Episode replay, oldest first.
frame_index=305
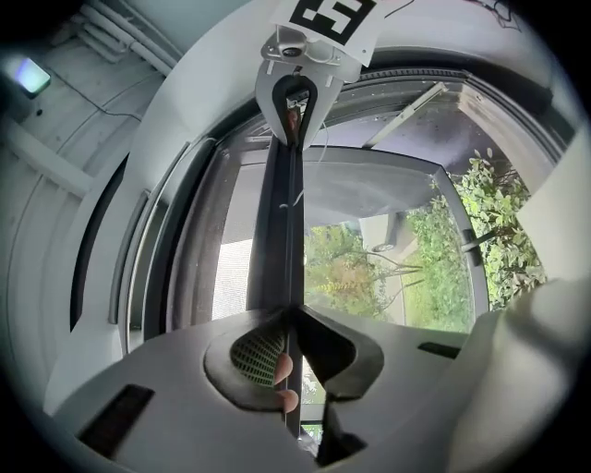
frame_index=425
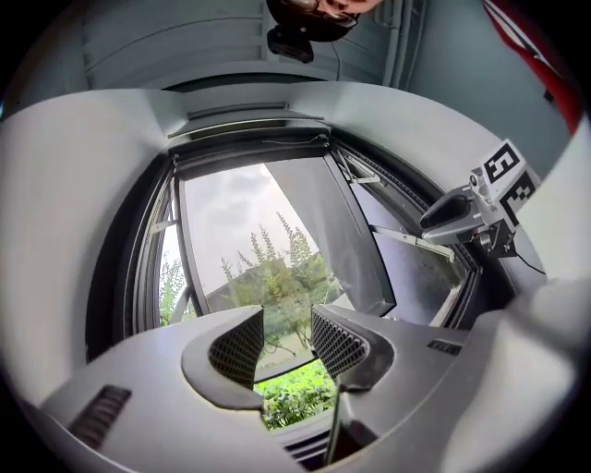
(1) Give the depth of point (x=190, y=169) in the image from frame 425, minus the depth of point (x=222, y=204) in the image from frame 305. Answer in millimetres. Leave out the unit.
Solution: 91
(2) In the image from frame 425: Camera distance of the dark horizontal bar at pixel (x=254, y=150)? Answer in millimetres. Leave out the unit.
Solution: 485
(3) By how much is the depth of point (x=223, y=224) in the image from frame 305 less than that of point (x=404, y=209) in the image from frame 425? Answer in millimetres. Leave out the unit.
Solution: 57
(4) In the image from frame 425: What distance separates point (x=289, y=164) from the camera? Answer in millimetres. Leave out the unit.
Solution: 573
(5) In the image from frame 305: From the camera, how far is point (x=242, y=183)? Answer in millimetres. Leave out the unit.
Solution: 400
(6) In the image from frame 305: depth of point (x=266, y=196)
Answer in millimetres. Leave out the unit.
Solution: 139
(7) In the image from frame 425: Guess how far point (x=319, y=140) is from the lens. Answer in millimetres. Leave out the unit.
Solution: 565
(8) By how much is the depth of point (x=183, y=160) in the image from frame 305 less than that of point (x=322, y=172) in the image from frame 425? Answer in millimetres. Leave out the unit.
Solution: 185
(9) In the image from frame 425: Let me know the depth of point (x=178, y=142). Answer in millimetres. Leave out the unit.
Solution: 397
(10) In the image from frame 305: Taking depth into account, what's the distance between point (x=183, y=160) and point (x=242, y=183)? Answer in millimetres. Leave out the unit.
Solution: 313
